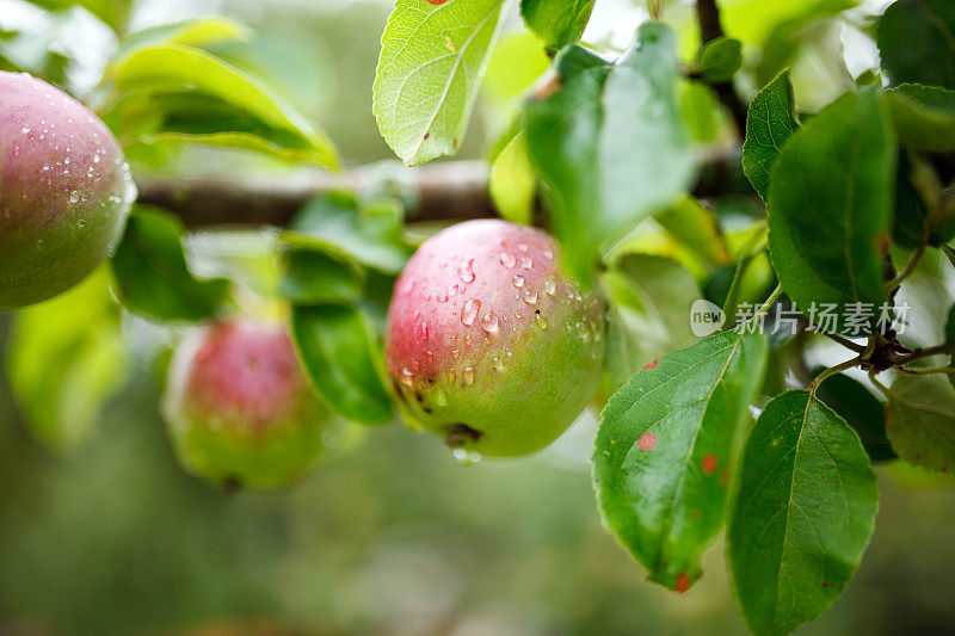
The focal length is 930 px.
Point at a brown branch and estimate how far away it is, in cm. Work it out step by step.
Position in the image: (429, 186)
Endpoints: (142, 201), (744, 177)
Apparent span = sqrt((744 - 142)^2 + (201 - 177)^2) = 602 px
Physical span ≈ 23.1 cm
Depth = focal length * physical span / apparent span = 930 * 23.1 / 602 = 35.7 cm
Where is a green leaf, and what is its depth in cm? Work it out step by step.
Position in the image: (675, 452)
Endpoints: (639, 560), (715, 335)
Apparent span = sqrt((715 - 639)^2 + (560 - 335)^2) = 237 px
Physical span ≈ 5.4 cm
Depth = focal length * physical span / apparent span = 930 * 5.4 / 237 = 21.2 cm
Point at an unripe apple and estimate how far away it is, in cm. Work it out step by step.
Position in the image: (493, 339)
Endpoints: (457, 224), (527, 451)
Apparent span = sqrt((527 - 457)^2 + (451 - 224)^2) = 238 px
Physical span ≈ 6.4 cm
Depth = focal length * physical span / apparent span = 930 * 6.4 / 238 = 25.0 cm
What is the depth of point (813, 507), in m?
0.218
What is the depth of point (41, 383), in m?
0.420
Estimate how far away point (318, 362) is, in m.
0.307
